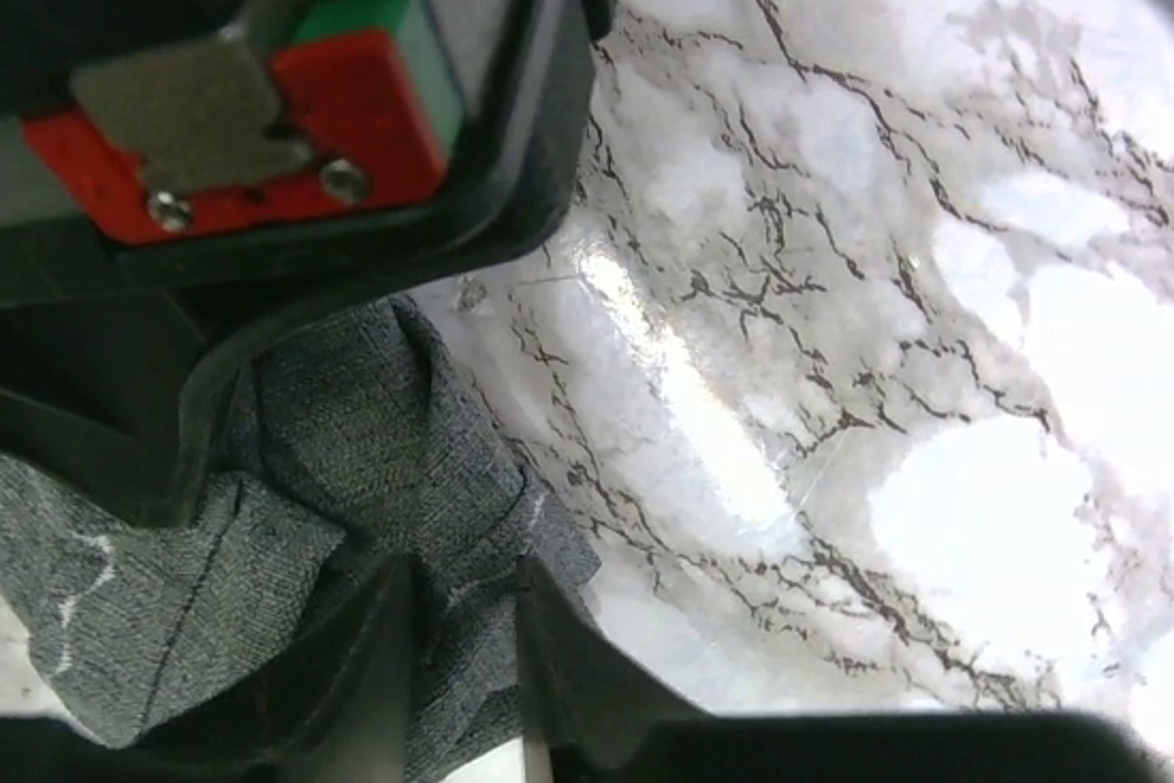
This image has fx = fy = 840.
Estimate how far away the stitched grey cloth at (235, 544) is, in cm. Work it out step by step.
Physical span ≈ 9.4 cm
Edge pixels: (47, 679), (462, 382)
Apparent span = sqrt((462 - 47)^2 + (679 - 382)^2) = 510 px
Depth = focal length * physical span / apparent span = 840 * 9.4 / 510 = 15.5 cm
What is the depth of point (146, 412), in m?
0.111
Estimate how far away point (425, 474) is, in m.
0.145
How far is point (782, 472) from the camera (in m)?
0.170
